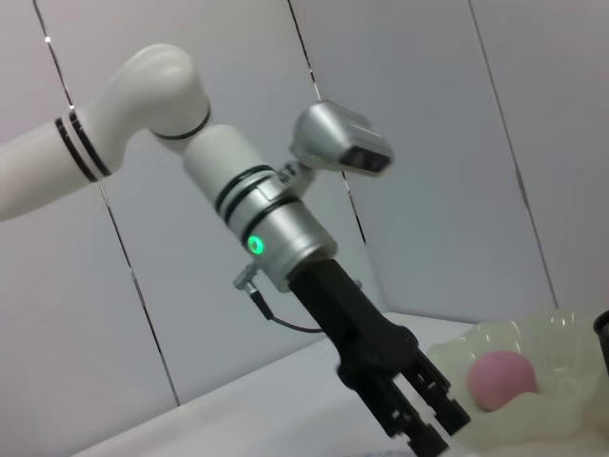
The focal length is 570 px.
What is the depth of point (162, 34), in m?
0.94
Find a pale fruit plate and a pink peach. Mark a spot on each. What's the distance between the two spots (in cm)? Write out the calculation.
Pale fruit plate: pixel (560, 333), depth ≈ 63.0 cm
Pink peach: pixel (501, 376), depth ≈ 55.3 cm
Offset across the image ≈ 9.3 cm
Depth offset = 63.0 − 55.3 = 7.7 cm
Straight-line distance = √(offset across the image² + depth offset²) = √(9.3² + 7.7²) = 12.1 cm
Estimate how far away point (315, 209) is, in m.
1.04
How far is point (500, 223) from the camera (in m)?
0.75
